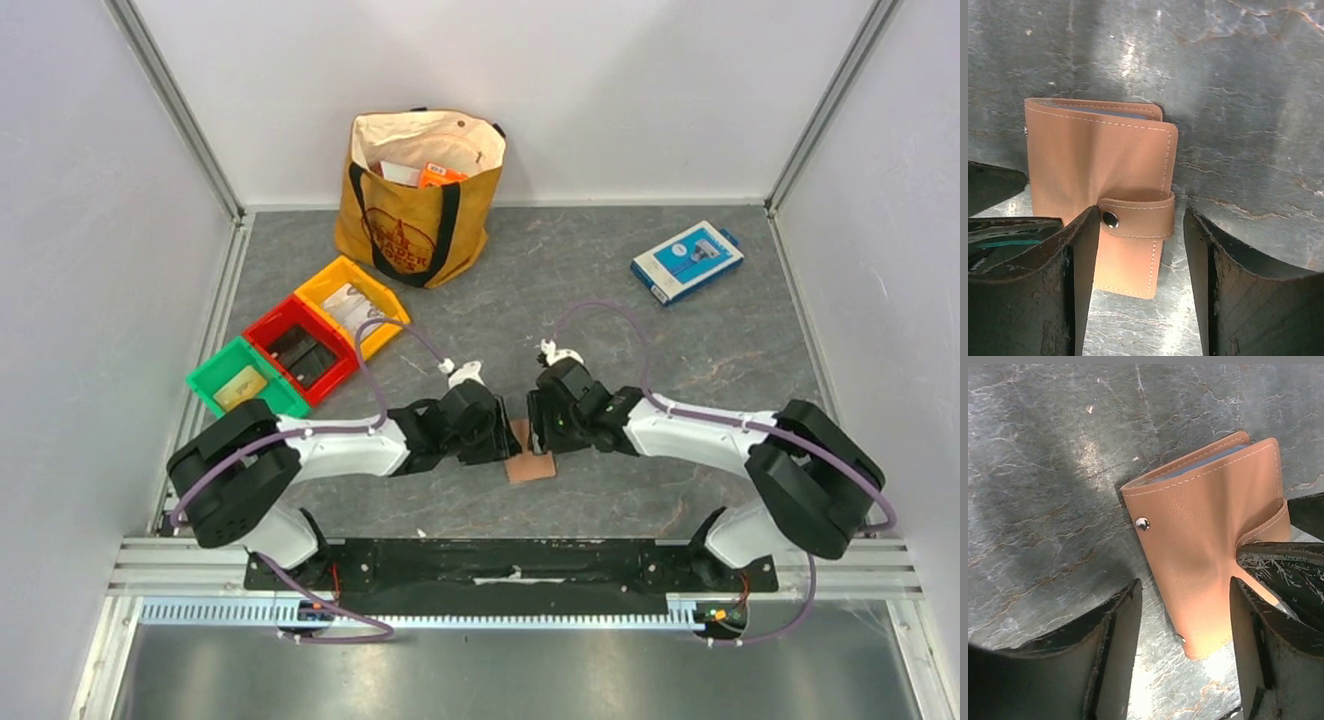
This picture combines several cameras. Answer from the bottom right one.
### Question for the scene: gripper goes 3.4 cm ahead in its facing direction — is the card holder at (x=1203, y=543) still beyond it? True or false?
false

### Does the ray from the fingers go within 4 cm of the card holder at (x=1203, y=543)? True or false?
true

